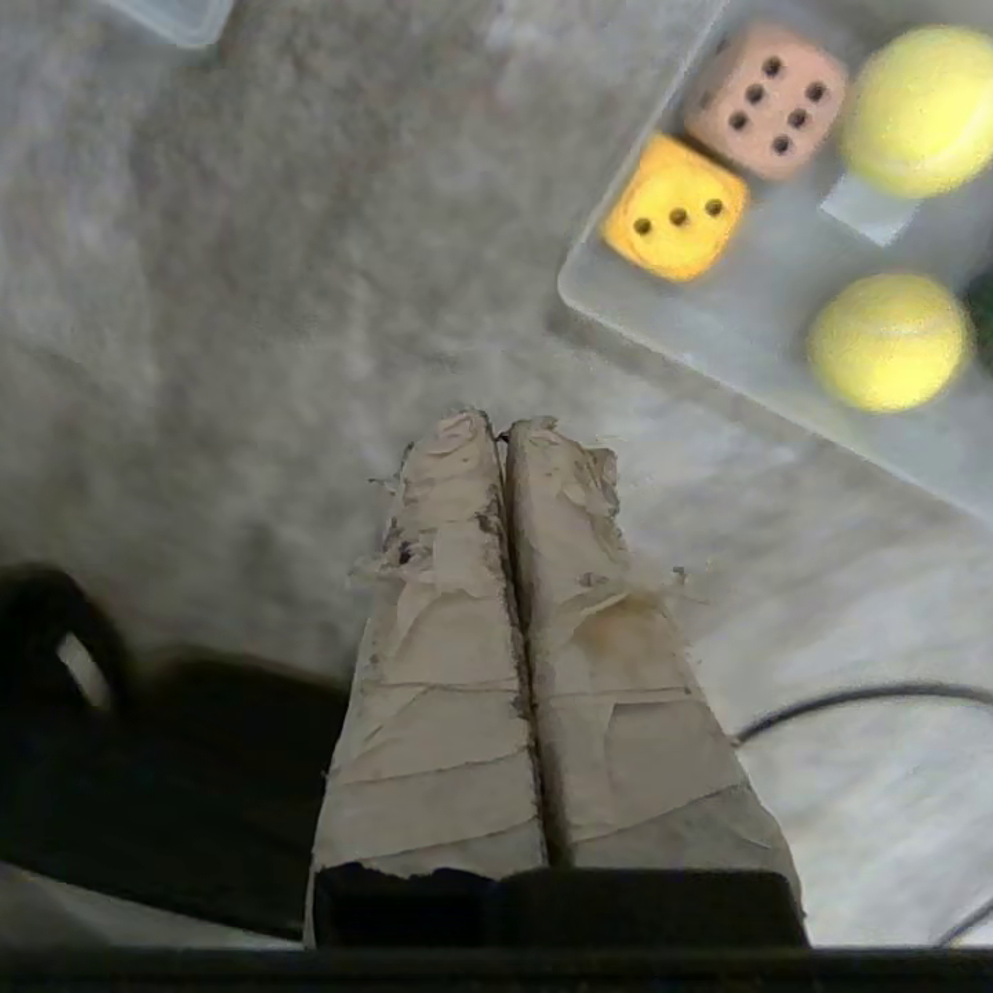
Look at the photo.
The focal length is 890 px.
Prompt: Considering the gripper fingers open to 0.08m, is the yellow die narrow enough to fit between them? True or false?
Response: true

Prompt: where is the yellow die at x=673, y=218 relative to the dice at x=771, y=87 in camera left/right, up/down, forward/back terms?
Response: left by 0.030m, then down by 0.042m, then forward by 0.031m

